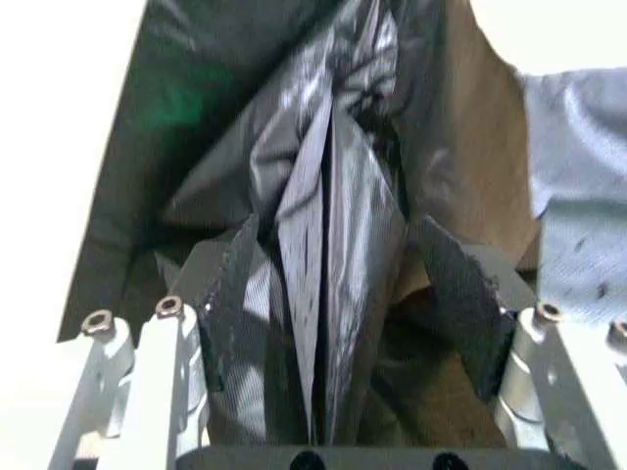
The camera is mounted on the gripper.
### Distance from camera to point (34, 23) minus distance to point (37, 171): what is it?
Approx. -3.5 cm.

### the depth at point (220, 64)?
Approx. 19.1 cm.

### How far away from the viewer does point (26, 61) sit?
Approx. 20.1 cm.

